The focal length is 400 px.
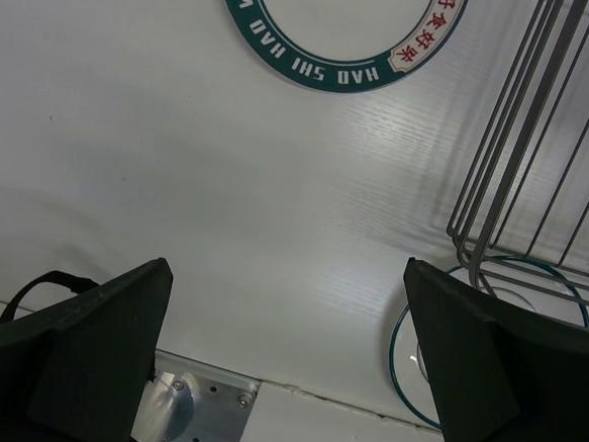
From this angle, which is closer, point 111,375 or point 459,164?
point 111,375

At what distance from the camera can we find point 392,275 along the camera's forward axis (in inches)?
13.59

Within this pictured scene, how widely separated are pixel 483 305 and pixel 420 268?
3.6 cm

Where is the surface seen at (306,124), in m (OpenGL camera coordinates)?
(0.010, 0.076, -0.314)

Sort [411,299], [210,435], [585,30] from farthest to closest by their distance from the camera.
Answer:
1. [210,435]
2. [585,30]
3. [411,299]

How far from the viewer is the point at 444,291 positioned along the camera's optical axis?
0.107 m

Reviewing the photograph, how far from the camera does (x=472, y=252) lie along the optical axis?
33.8cm

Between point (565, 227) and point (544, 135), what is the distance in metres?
0.083

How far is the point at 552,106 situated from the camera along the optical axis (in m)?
0.306

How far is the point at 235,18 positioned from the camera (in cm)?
28.0

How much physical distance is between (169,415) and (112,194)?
0.198 m

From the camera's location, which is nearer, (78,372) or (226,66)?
(78,372)

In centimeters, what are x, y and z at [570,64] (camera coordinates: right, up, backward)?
(21.4, 12.1, -29.8)

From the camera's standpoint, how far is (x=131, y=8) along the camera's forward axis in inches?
11.58

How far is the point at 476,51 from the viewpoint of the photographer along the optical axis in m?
0.296

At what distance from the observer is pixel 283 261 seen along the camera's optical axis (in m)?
0.343

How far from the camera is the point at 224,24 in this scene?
29.6 cm

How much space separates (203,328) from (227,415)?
82mm

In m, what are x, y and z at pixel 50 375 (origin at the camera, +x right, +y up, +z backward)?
(-0.049, -0.031, -0.079)

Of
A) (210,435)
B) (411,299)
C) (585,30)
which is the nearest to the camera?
(411,299)

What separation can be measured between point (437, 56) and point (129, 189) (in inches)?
10.54

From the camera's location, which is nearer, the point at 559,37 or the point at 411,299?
the point at 411,299

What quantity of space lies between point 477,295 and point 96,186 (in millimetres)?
314
